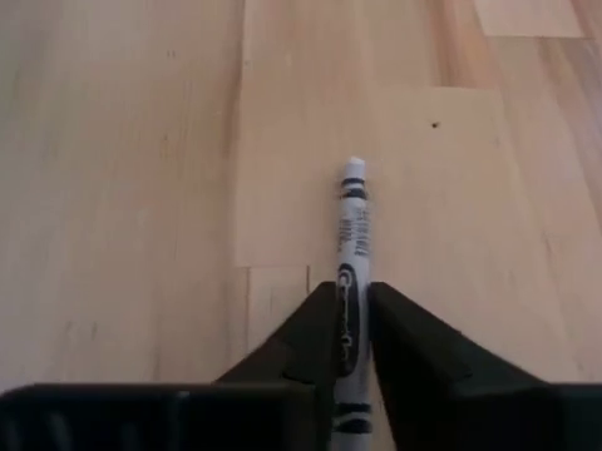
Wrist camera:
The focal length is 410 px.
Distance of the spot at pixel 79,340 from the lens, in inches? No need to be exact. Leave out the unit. 4
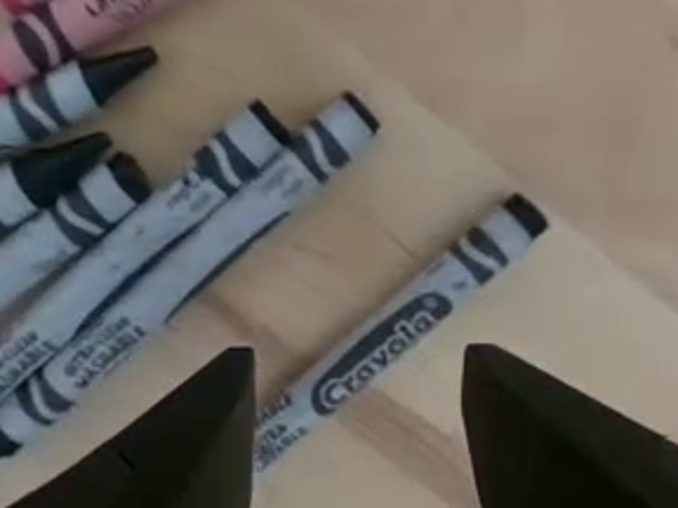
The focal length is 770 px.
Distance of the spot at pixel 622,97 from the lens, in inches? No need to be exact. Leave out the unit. 5
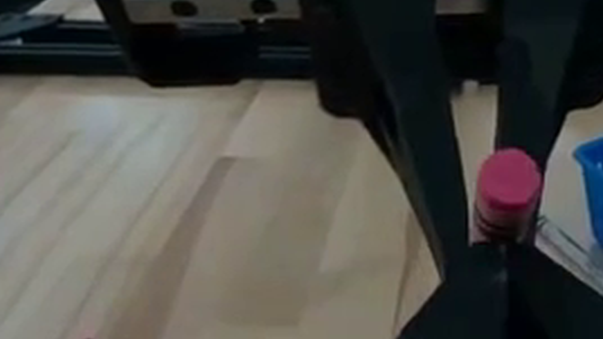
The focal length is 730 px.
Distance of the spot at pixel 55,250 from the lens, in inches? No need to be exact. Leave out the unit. 18
